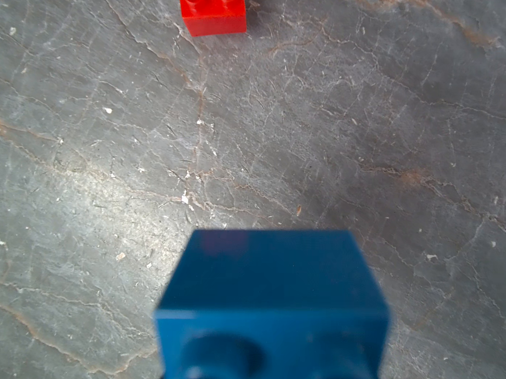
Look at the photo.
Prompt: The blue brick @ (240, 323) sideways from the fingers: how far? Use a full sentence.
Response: The TCP must translate sideways to align with the blue brick @ (240, 323), by 0.6 cm to the left.

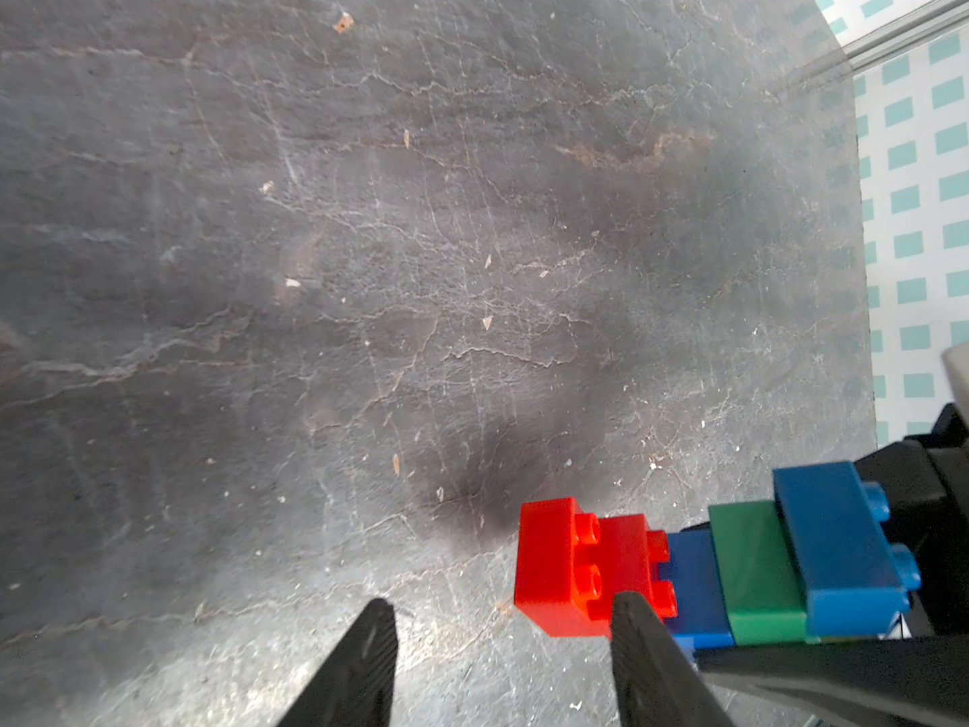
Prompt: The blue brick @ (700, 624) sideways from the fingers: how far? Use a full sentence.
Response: The TCP must translate sideways to align with the blue brick @ (700, 624), by 6.2 cm to the right.

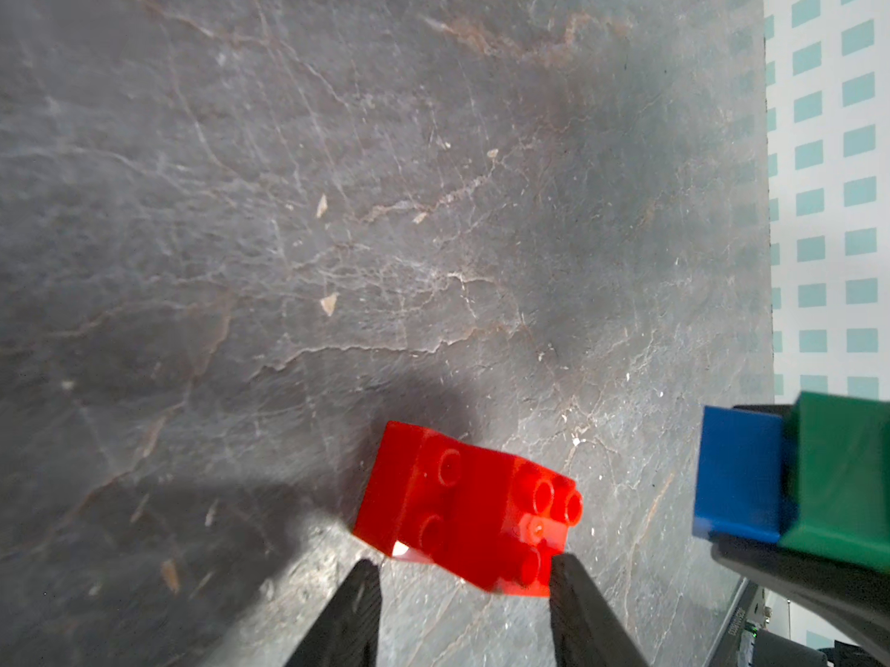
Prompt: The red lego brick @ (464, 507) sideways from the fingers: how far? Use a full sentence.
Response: The TCP must translate sideways to align with the red lego brick @ (464, 507), by 0.1 cm to the right.

